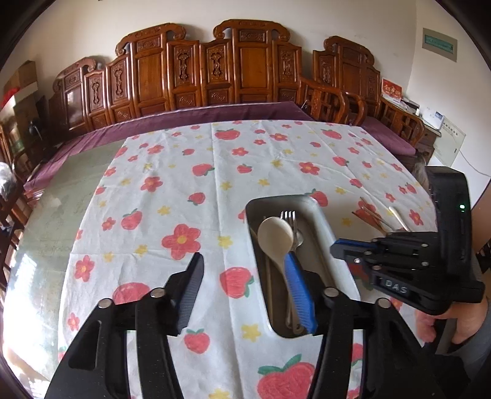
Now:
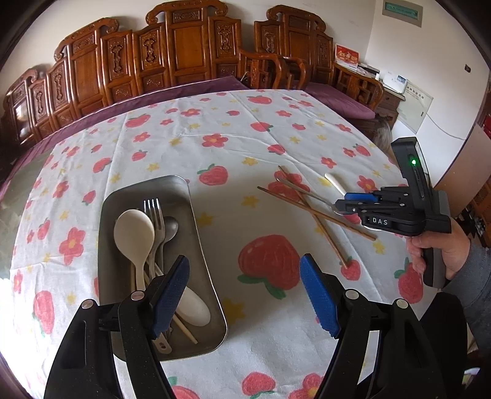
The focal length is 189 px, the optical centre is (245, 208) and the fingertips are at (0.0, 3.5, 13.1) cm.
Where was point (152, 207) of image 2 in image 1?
[289, 217]
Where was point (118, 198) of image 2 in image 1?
[256, 205]
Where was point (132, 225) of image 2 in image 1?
[275, 230]
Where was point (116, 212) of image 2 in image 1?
[254, 217]
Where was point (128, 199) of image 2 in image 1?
[263, 207]
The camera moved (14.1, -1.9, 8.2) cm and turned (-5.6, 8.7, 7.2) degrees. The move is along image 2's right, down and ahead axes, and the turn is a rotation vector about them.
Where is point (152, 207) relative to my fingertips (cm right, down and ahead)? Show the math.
Match in image 1: (289, 217)
Lens distortion: too large to triangulate
Depth ≈ 21.7 cm
Right of the camera ≈ -11.6 cm
Down from the camera ≈ -0.2 cm
Offset = (right, down, depth) - fingertips = (-11.6, -0.2, 21.7) - (0.0, 3.5, 13.1) = (-11.6, -3.7, 8.6) cm
Between the fingers? no
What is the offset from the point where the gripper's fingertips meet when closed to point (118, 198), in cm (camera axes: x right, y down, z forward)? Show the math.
Match in image 1: (256, 205)
Lens distortion: too large to triangulate
Depth ≈ 21.5 cm
Right of the camera ≈ -17.2 cm
Down from the camera ≈ -1.4 cm
Offset = (right, down, depth) - fingertips = (-17.2, -1.4, 21.5) - (0.0, 3.5, 13.1) = (-17.2, -4.9, 8.4) cm
Between the fingers? no
